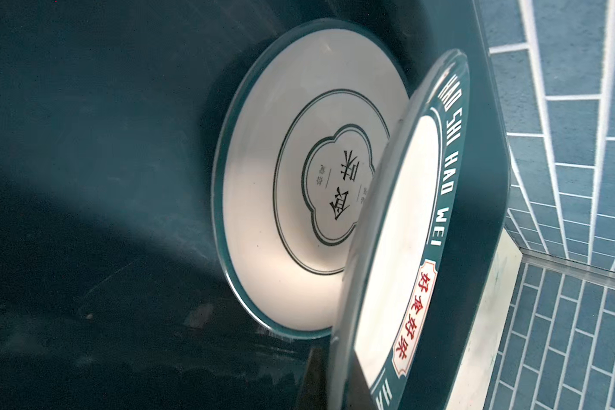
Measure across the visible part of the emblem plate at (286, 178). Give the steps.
Real size ≈ 15.3 cm
Edges: (248, 312), (345, 22)
Apparent size = √((345 - 248)² + (312 - 22)²) = 306 px
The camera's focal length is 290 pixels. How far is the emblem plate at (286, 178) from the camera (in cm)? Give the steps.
Distance = focal length × real size / apparent size = 290 × 15.3 / 306 = 14.5 cm
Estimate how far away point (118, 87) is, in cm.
11.2
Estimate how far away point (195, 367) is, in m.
0.153
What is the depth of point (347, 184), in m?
0.195
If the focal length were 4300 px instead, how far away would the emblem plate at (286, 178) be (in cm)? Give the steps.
Distance = focal length × real size / apparent size = 4300 × 15.3 / 306 = 215.0 cm
